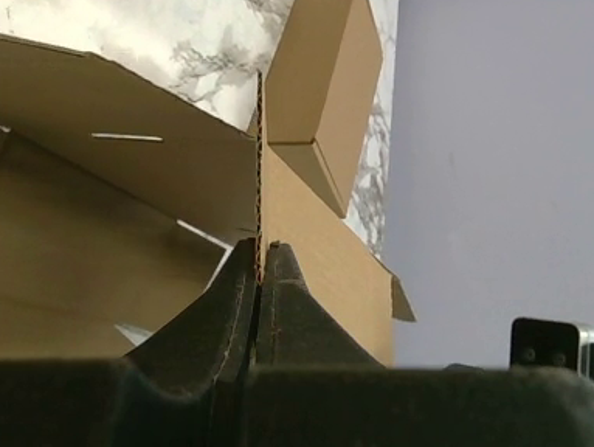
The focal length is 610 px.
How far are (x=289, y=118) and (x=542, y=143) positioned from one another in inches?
18.30

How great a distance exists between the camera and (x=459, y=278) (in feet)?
2.527

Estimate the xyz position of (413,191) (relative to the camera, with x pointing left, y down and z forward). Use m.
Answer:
(-0.154, -0.043, 0.810)

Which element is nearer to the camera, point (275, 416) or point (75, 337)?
point (275, 416)

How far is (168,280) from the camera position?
0.329m

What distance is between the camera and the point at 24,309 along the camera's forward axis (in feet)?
0.812

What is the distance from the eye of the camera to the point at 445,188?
79.5cm

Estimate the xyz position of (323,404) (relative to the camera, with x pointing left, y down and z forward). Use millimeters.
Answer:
(-1, 10, 33)

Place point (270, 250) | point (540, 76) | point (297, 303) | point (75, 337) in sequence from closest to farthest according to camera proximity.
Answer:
point (297, 303) < point (270, 250) < point (75, 337) < point (540, 76)

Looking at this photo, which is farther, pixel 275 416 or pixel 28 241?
pixel 28 241

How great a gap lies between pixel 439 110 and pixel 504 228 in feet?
0.592

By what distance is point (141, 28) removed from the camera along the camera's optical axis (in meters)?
0.310

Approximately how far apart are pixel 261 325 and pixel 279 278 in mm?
25

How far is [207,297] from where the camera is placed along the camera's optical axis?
4.26 inches

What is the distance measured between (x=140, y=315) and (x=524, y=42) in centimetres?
67.0

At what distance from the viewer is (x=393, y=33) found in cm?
79.2

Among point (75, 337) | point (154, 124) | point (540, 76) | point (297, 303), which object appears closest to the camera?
point (297, 303)

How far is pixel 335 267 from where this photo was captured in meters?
0.228

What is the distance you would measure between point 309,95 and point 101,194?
0.630 ft

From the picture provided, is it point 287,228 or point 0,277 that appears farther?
point 0,277

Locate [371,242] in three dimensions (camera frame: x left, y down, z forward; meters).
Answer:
(-0.087, 0.022, 0.720)

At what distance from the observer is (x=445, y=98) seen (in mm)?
815

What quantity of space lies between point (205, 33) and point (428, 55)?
54.0 cm
